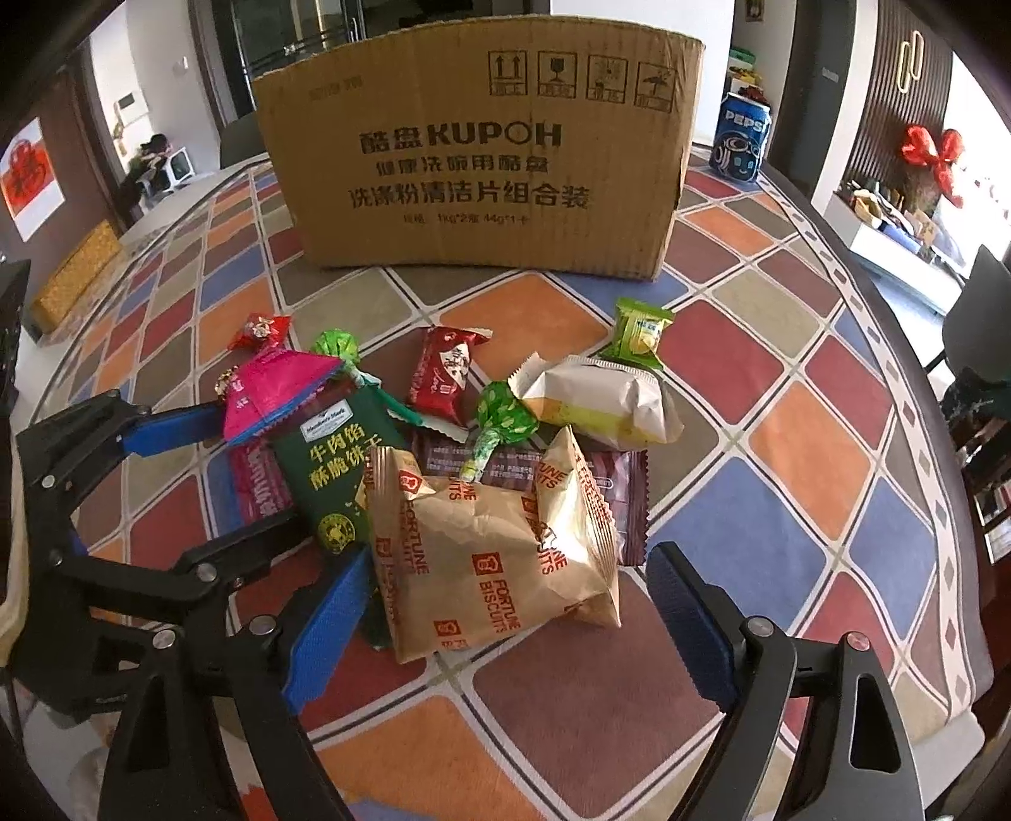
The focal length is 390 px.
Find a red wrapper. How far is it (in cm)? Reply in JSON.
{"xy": [442, 372], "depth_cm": 15.7}
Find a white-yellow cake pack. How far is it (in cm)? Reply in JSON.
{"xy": [600, 404], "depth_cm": 13.5}
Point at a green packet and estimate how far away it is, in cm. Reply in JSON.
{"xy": [638, 331], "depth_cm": 17.1}
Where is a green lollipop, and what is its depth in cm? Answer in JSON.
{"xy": [499, 417], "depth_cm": 14.1}
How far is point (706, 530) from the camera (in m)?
0.136
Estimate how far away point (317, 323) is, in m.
0.207
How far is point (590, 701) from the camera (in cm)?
10.3
